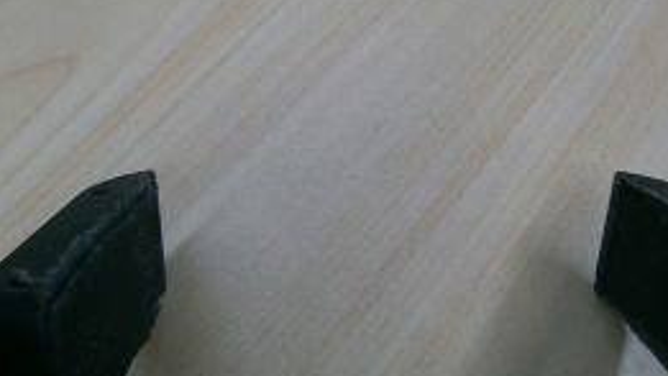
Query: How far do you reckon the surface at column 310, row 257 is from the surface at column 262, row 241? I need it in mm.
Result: 10 millimetres.
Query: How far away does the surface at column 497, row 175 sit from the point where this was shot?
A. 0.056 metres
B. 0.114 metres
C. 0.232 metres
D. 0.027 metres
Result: B.
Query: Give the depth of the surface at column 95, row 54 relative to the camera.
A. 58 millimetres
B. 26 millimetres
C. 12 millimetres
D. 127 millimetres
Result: D.
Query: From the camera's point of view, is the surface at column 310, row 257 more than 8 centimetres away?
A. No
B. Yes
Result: B.
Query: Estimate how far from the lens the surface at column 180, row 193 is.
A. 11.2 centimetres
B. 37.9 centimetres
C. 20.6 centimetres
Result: A.
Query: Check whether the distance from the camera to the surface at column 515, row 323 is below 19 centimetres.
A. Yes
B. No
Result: A.
